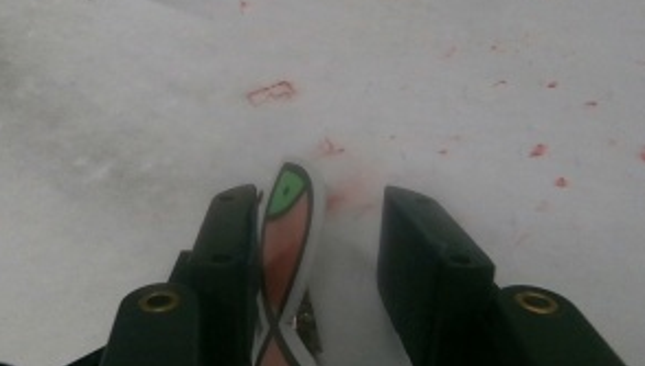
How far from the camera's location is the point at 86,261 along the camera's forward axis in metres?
0.114

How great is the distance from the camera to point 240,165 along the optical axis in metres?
0.131

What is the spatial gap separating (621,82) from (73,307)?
0.532 feet

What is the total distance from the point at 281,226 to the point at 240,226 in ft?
0.051

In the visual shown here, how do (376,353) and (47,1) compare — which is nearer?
(376,353)

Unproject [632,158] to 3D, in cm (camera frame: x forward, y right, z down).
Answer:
(13.1, 8.0, -0.6)

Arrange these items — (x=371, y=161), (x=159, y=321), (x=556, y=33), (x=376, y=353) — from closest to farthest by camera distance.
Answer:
(x=159, y=321)
(x=376, y=353)
(x=371, y=161)
(x=556, y=33)

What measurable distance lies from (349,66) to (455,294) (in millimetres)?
98

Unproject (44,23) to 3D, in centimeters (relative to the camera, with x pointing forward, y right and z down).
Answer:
(17.0, -10.2, -5.9)

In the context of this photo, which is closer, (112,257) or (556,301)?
(556,301)

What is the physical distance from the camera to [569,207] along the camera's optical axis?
0.404 ft

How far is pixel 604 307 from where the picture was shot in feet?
0.354

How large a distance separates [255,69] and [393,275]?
0.090 m

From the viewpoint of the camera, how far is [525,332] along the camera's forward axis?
0.064 meters

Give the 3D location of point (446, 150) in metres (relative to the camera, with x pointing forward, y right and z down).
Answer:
(0.134, 0.033, -0.009)

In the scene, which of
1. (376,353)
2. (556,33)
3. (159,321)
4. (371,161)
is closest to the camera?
(159,321)

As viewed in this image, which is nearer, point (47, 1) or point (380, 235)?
point (380, 235)

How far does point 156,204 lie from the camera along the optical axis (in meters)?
0.124

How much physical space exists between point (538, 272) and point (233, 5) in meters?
0.132

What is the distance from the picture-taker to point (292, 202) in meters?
0.099

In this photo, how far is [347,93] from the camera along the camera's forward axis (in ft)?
0.481

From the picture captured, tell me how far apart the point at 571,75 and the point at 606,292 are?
0.227 feet

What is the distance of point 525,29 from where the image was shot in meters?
0.162
